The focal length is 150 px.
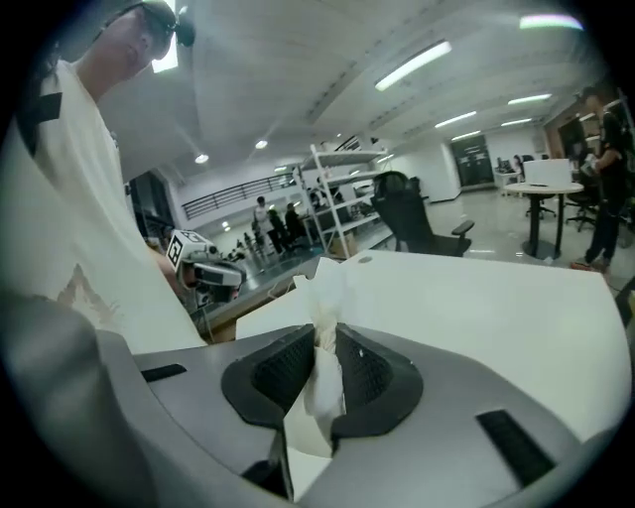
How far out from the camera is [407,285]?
0.340 metres

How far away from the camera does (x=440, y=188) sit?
4.654 m

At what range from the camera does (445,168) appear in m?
4.145

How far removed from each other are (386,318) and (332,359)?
21.4 cm

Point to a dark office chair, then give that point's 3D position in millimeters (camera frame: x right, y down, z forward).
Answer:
[423,223], at (585, -175, 794)

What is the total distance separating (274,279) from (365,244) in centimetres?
178.0

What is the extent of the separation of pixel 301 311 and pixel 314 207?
250.9 cm

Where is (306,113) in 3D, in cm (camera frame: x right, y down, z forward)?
(-36.3, -272.8, 229.7)

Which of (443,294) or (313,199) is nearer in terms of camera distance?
(443,294)

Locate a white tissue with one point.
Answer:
[326, 321]

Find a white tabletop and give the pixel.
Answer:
[477, 308]

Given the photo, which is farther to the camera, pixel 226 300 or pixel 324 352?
pixel 226 300

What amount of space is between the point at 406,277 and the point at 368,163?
12.626 ft

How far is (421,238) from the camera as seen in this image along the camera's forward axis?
2.873ft

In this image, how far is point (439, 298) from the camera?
10.08 inches

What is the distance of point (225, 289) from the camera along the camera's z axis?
280mm

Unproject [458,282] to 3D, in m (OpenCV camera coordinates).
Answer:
(0.299, 0.065, 0.266)

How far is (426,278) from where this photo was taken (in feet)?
1.089

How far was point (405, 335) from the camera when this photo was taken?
21.7 centimetres

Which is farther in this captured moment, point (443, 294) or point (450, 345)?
point (443, 294)
